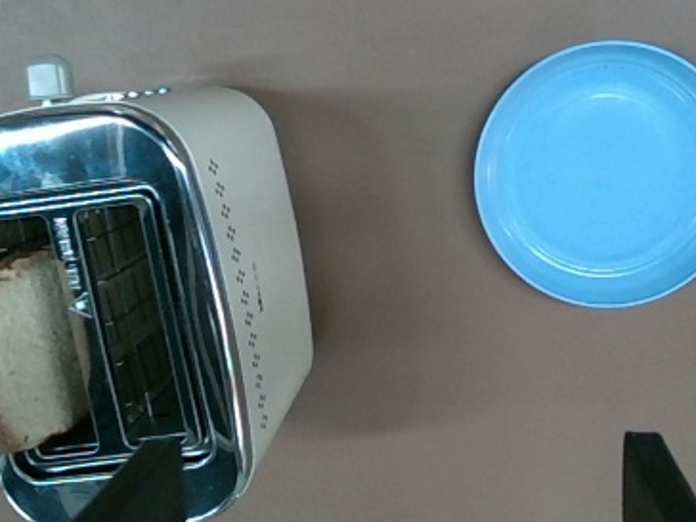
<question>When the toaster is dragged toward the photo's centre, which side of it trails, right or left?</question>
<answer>left</answer>
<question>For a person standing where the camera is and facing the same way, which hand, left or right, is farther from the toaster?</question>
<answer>right</answer>
